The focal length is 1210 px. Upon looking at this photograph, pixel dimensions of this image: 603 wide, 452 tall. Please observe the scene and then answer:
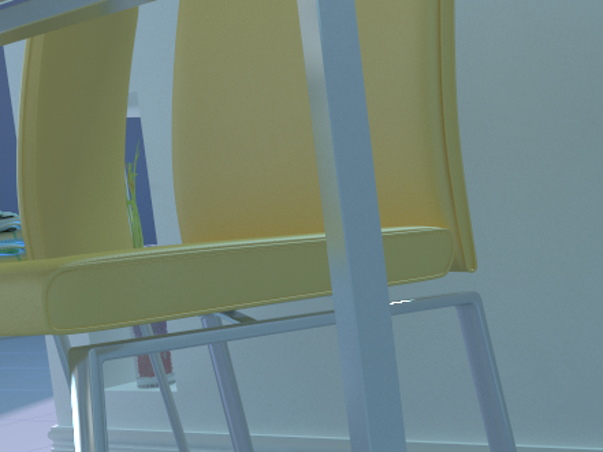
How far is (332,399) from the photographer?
5.83 feet

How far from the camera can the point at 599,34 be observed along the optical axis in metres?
1.43

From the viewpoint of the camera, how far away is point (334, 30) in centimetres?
68

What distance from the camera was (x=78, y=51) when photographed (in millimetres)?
1425

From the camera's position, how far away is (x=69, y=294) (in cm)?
71

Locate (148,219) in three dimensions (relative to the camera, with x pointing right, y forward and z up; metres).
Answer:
(-0.67, 5.48, 0.03)

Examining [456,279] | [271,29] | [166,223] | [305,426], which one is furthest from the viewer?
[166,223]

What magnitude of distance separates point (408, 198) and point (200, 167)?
0.88ft

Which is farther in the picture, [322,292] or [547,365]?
[547,365]

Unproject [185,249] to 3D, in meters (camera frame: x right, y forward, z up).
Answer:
(-0.07, 0.78, -0.02)

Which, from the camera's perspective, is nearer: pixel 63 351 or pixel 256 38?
pixel 256 38

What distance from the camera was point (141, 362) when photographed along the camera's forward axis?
6.87 feet

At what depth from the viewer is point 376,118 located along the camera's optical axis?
3.40 feet

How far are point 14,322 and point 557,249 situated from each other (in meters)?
0.90

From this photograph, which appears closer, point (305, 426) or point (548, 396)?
point (548, 396)

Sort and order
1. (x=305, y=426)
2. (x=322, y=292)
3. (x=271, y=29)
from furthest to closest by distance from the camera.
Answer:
(x=305, y=426) > (x=271, y=29) > (x=322, y=292)

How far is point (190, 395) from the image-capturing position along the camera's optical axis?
1996 millimetres

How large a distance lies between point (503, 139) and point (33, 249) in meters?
0.59

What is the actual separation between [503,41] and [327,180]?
905 millimetres

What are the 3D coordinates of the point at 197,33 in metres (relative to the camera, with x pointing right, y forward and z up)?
(-0.10, 1.22, 0.19)

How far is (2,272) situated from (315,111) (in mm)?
220

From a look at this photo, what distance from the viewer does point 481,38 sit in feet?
5.06

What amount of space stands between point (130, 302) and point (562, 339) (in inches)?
34.3
